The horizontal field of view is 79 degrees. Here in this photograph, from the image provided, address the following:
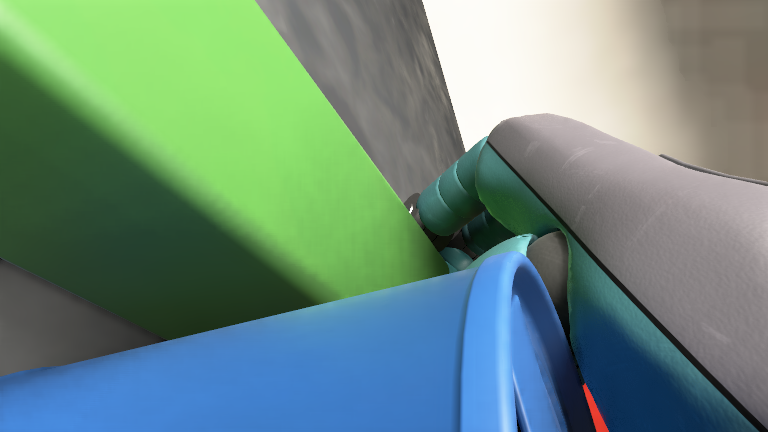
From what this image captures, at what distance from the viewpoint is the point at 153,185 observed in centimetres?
6.5

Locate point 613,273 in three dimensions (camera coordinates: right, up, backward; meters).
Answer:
(0.032, -0.008, -0.065)

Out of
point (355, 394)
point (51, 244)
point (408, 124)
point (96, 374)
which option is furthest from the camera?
point (408, 124)

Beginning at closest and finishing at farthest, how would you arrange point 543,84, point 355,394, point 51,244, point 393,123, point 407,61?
point 355,394
point 51,244
point 393,123
point 407,61
point 543,84

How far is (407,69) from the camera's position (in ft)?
1.337

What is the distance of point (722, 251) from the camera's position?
0.057m

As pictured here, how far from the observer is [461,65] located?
637 millimetres

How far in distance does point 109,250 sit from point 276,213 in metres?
0.029

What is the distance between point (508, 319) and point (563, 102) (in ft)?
2.021

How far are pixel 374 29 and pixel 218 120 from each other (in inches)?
11.91

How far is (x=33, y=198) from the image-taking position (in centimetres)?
6.9

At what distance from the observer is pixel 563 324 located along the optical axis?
78 millimetres

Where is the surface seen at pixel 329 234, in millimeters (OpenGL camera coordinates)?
(-11, -4, -96)

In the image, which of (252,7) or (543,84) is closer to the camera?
(252,7)

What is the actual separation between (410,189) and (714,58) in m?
0.443

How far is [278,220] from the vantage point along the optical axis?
8.1 centimetres

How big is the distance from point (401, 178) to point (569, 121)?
0.200 metres

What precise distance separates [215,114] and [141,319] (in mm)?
54

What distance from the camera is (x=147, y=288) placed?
3.53 inches

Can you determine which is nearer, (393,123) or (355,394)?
(355,394)

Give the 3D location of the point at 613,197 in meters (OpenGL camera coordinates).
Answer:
(0.036, 0.003, -0.074)

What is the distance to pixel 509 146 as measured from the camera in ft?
0.368

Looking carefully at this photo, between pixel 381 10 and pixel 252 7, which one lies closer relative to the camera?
pixel 252 7
